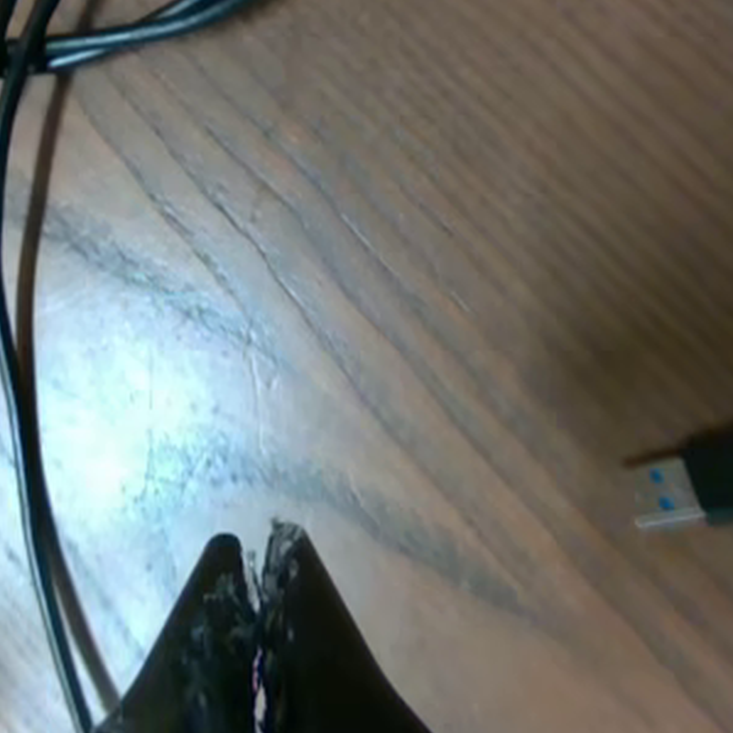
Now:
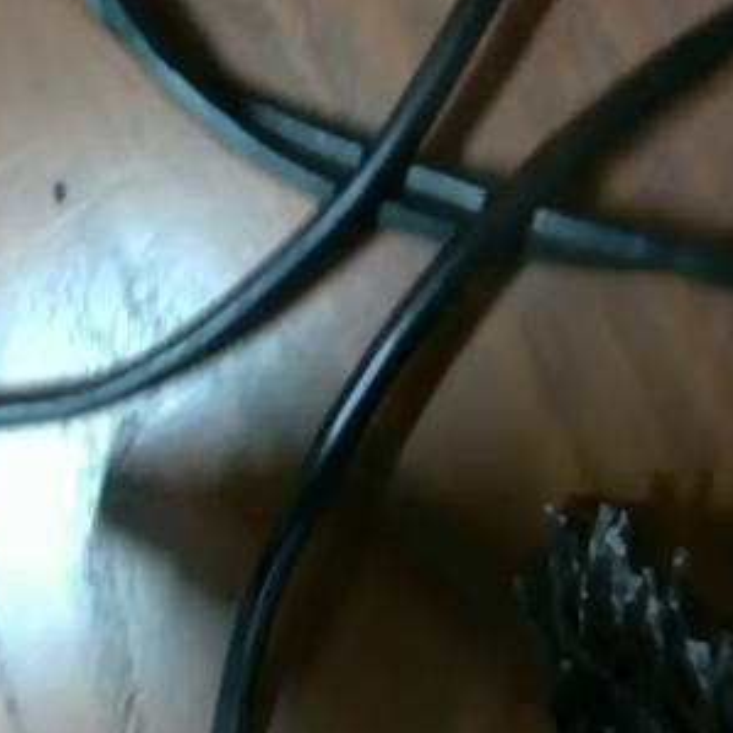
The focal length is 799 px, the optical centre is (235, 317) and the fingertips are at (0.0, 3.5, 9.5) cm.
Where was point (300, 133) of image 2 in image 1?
out of view
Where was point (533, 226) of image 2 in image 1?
[47, 46]
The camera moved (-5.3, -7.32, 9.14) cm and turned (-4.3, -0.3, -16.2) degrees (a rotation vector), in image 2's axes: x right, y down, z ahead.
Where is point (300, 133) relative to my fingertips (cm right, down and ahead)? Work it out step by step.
Same point in image 1: out of view, so can't triangulate
Estimated depth ≈ 10.1 cm
Right of the camera = (x - centre x) × depth / focal length = (300 - 235) × 10.1 / 799 = 0.8 cm
Down from the camera = (y - centre y) × depth / focal length = (133 - 317) × 10.1 / 799 = -2.3 cm
From the fingertips = (right, down, depth) - fingertips = (0.8, -2.3, 10.1) - (0.0, 3.5, 9.5) = (0.8, -5.8, 0.6) cm
If I closed now, would that point be between the fingertips? no
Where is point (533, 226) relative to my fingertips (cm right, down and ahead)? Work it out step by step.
Same point in image 1: (47, 46)
Lens distortion: small
Corrected for the turn = (47, 46) rotated by (4.3, 0.3, 16.2) degrees = (140, -65)
Disparity in x = 140 - 533 = -393 px
Pixels from centre = 140 - 235 = -95 px
Depth = (focal length × move right - pixels from centre × move ahead) / disparity = (799 × (-5.3) - (-95) × 9.14) / (-393) = (-4234.7 - (-868.3)) / (-393) = -3366.4 / (-393) = 8.6 cm
Right of the camera = (x - centre x) × depth / focal length = (533 - 235) × 8.6 / 799 = 3.2 cm
Down from the camera = (y - centre y) × depth / focal length = (226 - 317) × 8.6 / 799 = -1.0 cm
From the fingertips = (right, down, depth) - fingertips = (3.2, -1.0, 8.6) - (0.0, 3.5, 9.5) = (3.2, -4.5, -0.9) cm
If I closed now, would that point be between the fingertips? no
